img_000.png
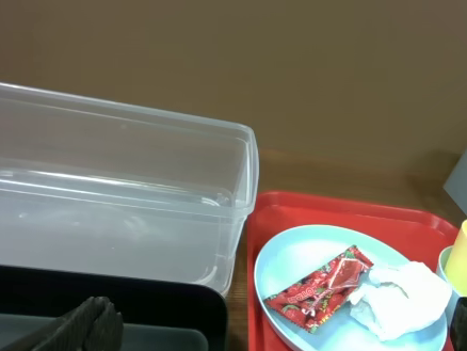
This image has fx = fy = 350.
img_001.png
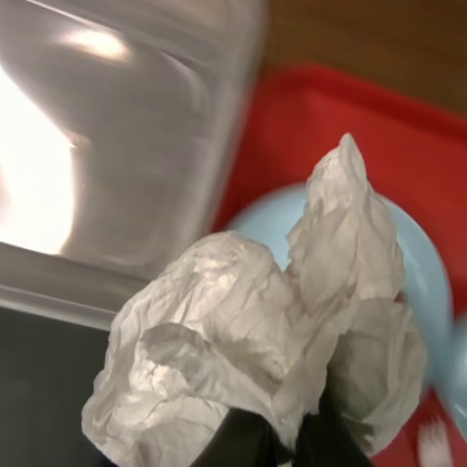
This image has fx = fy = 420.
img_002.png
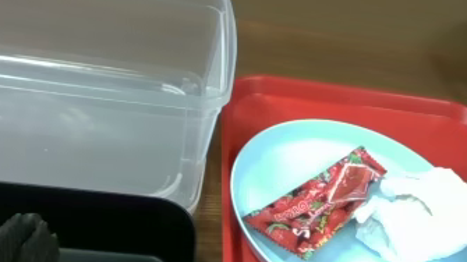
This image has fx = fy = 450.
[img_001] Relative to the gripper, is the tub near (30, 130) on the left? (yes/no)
yes
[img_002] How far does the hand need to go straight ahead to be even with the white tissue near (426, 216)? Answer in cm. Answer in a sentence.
Looking down the gripper's axis, the fingertips are behind the white tissue near (426, 216) by 16.4 cm.
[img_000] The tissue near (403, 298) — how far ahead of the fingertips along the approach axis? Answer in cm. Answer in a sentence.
For the fingertips to be even with the tissue near (403, 298), the arm must advance 16.4 cm.
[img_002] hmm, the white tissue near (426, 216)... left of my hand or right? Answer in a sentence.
Measured against the claw, the white tissue near (426, 216) lies right.
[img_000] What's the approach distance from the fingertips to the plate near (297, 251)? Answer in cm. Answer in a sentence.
In the gripper's forward direction, the gap from the tips to the plate near (297, 251) measures 24.5 cm.
